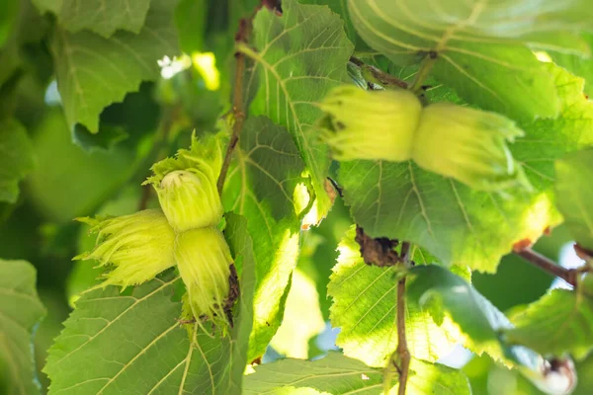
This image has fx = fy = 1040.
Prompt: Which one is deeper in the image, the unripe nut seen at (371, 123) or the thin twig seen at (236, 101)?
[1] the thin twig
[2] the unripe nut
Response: 1

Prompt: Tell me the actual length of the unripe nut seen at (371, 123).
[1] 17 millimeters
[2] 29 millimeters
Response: 2

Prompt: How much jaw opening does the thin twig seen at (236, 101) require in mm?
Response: 4 millimeters

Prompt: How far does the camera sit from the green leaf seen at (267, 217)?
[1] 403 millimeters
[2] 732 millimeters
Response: 1

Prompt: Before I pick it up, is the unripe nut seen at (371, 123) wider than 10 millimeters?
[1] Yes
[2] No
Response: 1

